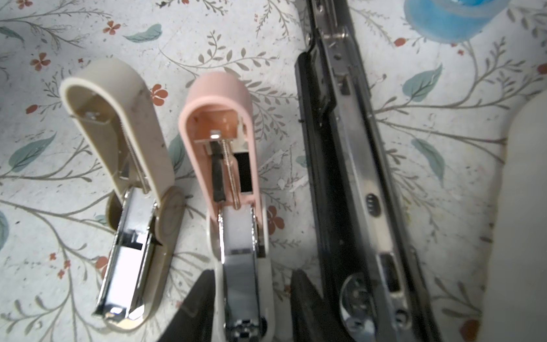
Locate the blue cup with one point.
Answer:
(456, 0)

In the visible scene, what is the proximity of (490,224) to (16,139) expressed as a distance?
280 millimetres

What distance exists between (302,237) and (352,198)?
0.036m

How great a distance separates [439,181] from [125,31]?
224 millimetres

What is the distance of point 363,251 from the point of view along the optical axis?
93 mm

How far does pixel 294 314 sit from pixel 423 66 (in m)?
0.155

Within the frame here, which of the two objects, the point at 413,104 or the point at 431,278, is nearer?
the point at 431,278

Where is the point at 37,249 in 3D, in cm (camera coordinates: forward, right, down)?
(11.3, -13.2, 4.1)

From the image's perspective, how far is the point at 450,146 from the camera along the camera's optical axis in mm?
135

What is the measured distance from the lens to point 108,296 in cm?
9.5

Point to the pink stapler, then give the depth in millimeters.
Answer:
[239, 271], 96 millimeters

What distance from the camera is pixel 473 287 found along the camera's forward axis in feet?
0.390

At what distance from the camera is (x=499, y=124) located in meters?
0.138

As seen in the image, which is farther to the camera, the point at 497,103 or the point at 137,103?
the point at 497,103

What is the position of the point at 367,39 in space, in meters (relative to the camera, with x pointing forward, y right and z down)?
(0.150, 0.063, -0.084)

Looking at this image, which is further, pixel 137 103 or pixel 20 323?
pixel 20 323

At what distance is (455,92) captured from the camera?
14.2cm

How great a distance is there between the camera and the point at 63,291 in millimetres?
109

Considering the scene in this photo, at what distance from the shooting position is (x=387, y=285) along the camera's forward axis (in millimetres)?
87
